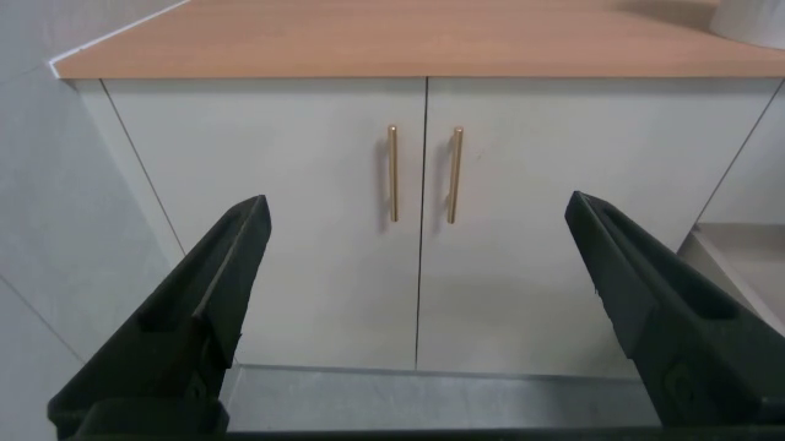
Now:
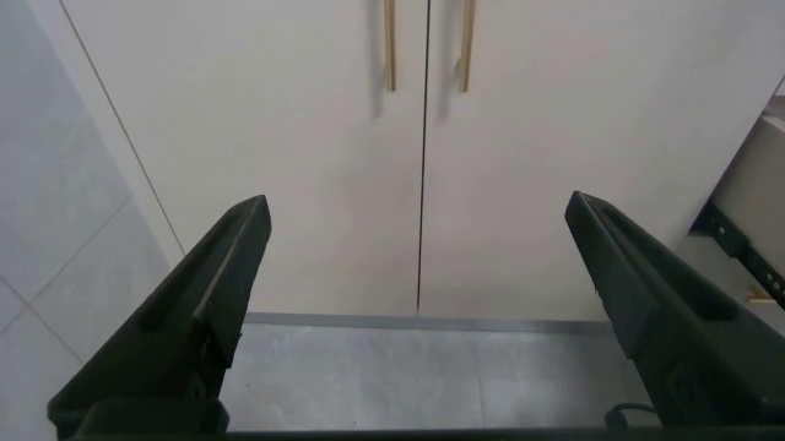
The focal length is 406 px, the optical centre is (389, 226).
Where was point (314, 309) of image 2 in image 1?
[326, 362]
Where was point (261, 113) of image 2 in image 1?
[288, 227]
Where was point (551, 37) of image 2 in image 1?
[521, 183]
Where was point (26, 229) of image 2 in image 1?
[105, 330]
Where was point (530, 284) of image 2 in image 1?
[511, 347]
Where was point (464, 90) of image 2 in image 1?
[451, 221]
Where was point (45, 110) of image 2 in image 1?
[118, 233]
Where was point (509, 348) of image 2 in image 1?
[496, 393]
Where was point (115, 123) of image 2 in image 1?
[167, 231]
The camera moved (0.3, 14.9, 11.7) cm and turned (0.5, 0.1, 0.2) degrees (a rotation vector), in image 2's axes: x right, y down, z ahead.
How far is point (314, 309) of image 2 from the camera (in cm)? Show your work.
Match in image 1: (326, 362)
Lens distortion: small
With the camera's turn undone = (326, 362) rotated by (-0.5, -0.1, -0.2) degrees = (326, 366)
Disparity in y = 366 - 309 = 57 px
Pixels from centre = 366 - 226 = 140 px
Depth = (focal length · move down - pixels from centre · move ahead) / disparity = (406 · 14.9 - 140 · 11.7) / 57 = (6049.4 - 1638) / 57 = 4411.4 / 57 = 77.4 cm
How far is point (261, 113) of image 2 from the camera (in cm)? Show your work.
Match in image 1: (288, 227)
Lens distortion: small
With the camera's turn undone = (288, 227) rotated by (-0.5, -0.1, -0.2) degrees = (287, 231)
Disparity in y = 231 - 113 = 118 px
Pixels from centre = 231 - 226 = 5 px
Depth = (focal length · move down - pixels from centre · move ahead) / disparity = (406 · 14.9 - 5 · 11.7) / 118 = (6049.4 - 58.5) / 118 = 5990.9 / 118 = 50.8 cm
